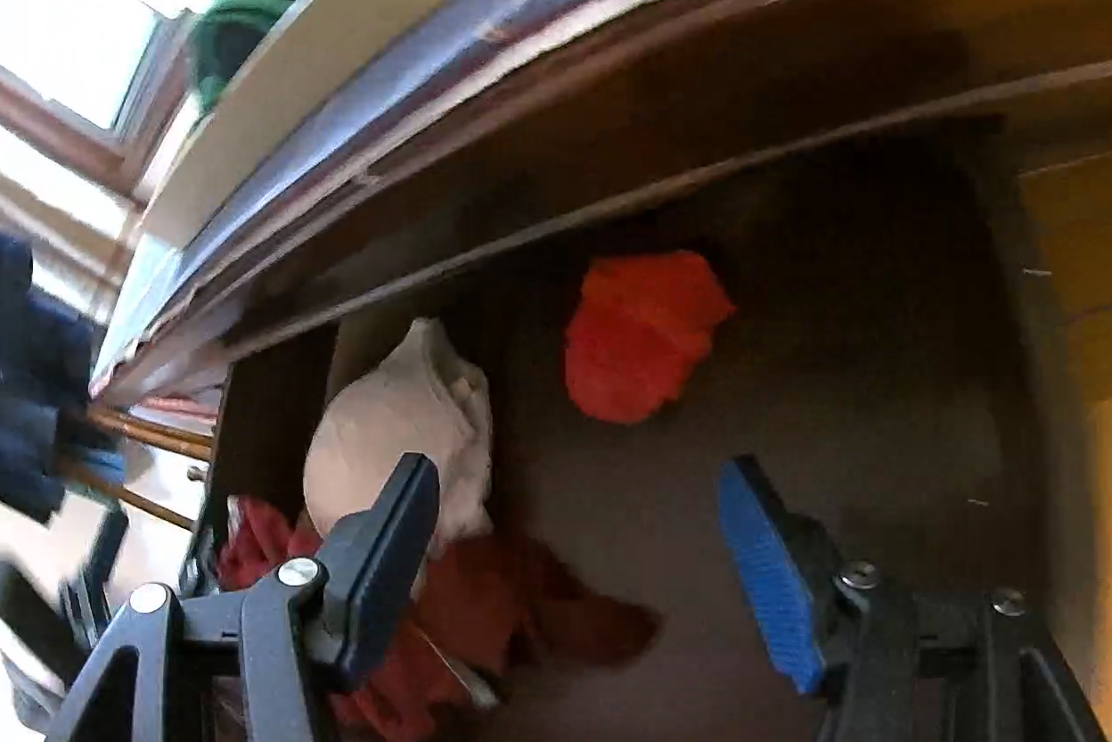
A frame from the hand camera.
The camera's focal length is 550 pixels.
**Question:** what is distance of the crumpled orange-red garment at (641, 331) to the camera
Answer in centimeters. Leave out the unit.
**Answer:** 21.9

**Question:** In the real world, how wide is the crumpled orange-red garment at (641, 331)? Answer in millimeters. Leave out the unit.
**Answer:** 57

